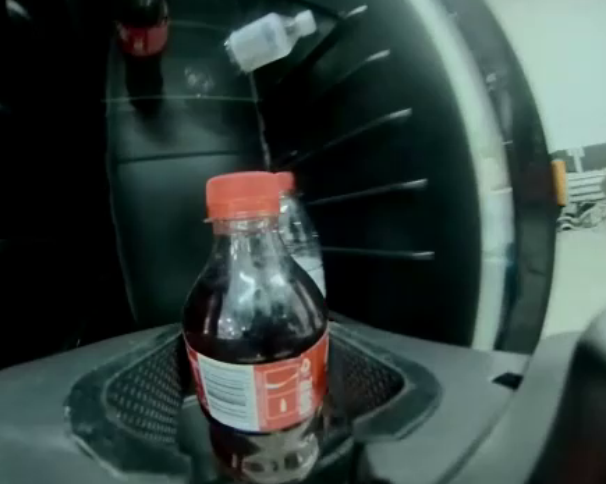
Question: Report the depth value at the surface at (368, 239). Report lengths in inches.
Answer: 10.1in.

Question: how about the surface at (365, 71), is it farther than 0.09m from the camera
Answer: yes

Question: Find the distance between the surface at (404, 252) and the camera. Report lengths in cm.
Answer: Approximately 22.5cm.

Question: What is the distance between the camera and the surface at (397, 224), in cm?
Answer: Its depth is about 22.4cm.

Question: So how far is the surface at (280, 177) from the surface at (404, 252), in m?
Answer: They're about 0.154m apart.

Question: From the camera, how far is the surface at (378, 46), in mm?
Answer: Close to 170mm.

